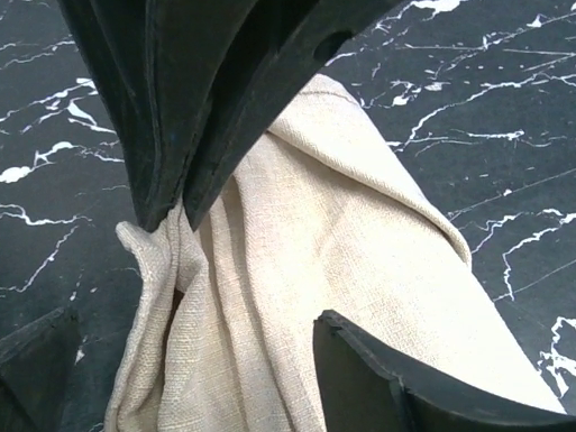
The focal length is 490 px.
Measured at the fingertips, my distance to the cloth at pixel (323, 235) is 8 cm.
